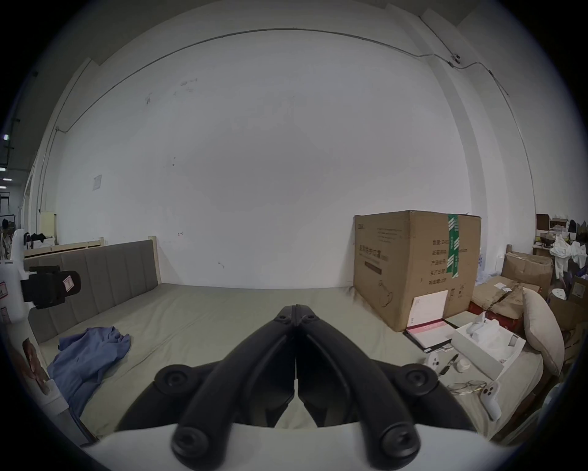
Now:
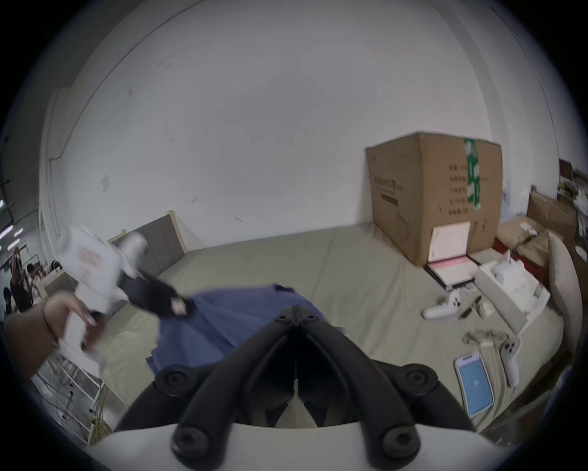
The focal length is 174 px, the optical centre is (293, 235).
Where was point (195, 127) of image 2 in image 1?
[200, 161]
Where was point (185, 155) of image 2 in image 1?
[183, 185]
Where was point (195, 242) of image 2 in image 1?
[171, 275]
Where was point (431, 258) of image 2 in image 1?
[410, 324]
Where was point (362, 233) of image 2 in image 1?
[342, 296]
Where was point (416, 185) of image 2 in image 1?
[402, 258]
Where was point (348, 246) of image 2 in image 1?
[329, 309]
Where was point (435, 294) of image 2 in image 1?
[415, 356]
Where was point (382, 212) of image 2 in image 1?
[364, 278]
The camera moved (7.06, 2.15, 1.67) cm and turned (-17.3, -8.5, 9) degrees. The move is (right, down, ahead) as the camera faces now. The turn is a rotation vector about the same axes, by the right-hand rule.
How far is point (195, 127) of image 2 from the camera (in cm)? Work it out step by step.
Match in image 1: (200, 161)
Lens distortion: too large to triangulate
Depth ~ 97.1 cm
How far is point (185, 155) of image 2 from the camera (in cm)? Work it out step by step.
Match in image 1: (183, 185)
Lens distortion: too large to triangulate
Depth ~ 105.1 cm
